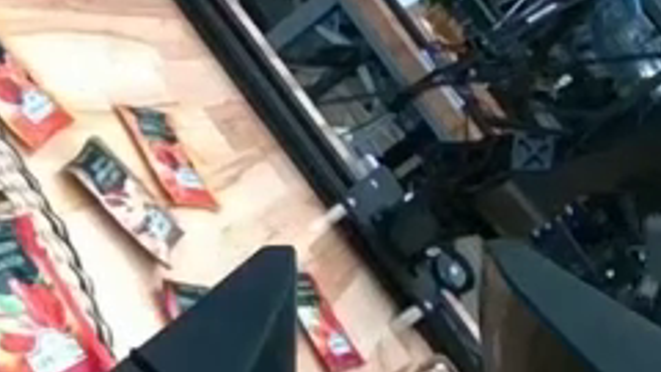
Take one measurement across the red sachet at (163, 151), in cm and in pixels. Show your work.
Physical size ≈ 7.3 cm
Edges: (138, 109), (196, 205)
Apparent size = √((196 - 138)² + (205 - 109)²) = 112 px
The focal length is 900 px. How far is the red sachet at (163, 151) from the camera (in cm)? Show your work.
Depth = focal length × physical size / apparent size = 900 × 7.3 / 112 = 58.7 cm
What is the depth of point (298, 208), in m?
0.713
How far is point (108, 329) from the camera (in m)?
0.388
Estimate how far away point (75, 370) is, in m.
0.340
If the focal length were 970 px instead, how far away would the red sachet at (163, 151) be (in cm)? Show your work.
Depth = focal length × physical size / apparent size = 970 × 7.3 / 112 = 63.2 cm
